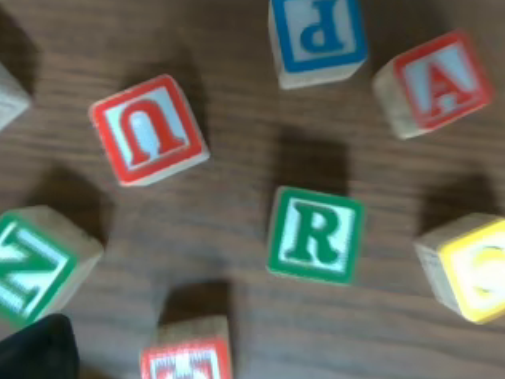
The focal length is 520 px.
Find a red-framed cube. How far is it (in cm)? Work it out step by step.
Pixel: (146, 123)
Edge pixels: (129, 88), (167, 176)
Apparent size = √((167 - 129)² + (176 - 88)²) = 96 px
Physical size ≈ 3.2 cm
Distance from the camera = focal length × physical size / apparent size = 520 × 3.2 / 96 = 17.3 cm
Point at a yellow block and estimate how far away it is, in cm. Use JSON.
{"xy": [489, 264], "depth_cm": 18.6}
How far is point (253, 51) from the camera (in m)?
0.21
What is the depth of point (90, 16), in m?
0.20
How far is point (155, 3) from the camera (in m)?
0.21
